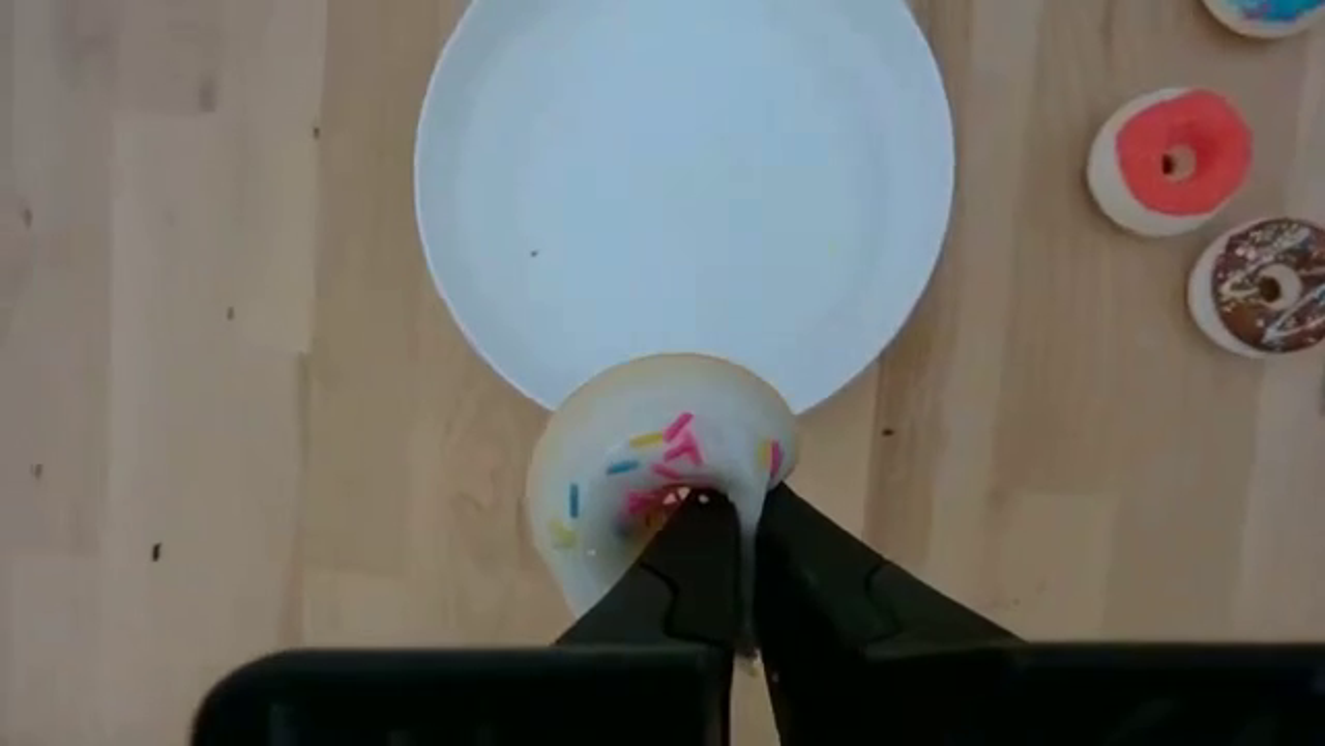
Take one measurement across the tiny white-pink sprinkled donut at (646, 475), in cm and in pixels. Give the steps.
Physical size ≈ 4.8 cm
Opposite edges: (529, 513), (791, 429)
Size in pixels = √((791 − 529)² + (513 − 429)²) = 275 px
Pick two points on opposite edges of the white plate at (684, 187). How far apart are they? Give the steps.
Physical size ≈ 20.2 cm
Opposite edges: (417, 206), (949, 206)
Size in pixels = 949 − 417 = 532 px
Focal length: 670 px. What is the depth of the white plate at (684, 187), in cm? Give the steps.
Depth = focal length × physical size / size in pixels = 670 × 20.2 / 532 = 25.4 cm
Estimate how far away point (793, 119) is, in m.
0.25
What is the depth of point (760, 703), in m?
0.29
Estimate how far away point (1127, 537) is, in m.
0.27
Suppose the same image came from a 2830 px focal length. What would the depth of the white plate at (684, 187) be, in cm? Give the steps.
Depth = focal length × physical size / size in pixels = 2830 × 20.2 / 532 = 107.5 cm
